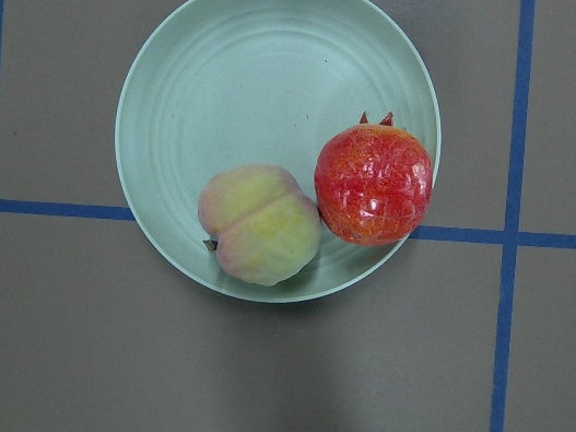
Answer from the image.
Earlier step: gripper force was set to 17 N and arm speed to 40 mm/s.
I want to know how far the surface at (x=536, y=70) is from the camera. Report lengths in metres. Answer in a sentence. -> Relative to the camera, the surface at (x=536, y=70) sits at a depth of 0.358m.
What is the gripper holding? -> No gripper is visible in the photo, and nothing is seen being held.
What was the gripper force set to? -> 17 N
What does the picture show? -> A pale green plate holding a peach and a red pomegranate sits on a grey surface marked with blue lines.
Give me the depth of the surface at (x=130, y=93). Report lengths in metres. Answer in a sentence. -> The distance from the camera to the surface at (x=130, y=93) is 0.363m.
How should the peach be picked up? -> Grasp it gently around its sides, without squeezing hard or bumping the fruit next to it.
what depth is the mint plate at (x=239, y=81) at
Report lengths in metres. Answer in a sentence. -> The camera is separated from the mint plate at (x=239, y=81) by 0.376m.
